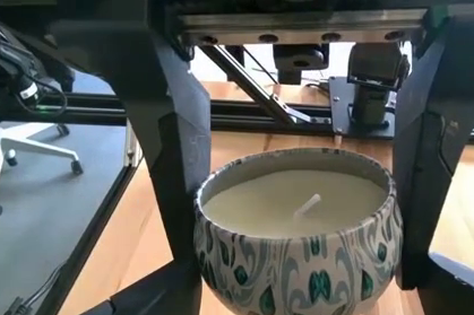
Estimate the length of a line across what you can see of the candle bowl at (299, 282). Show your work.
Actual span ~ 5.7 cm
Edge pixels: (195, 239), (401, 239)
Span in pixels = 401 - 195 = 206 px
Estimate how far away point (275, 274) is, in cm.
8.8
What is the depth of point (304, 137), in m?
0.62
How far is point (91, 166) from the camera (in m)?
1.93
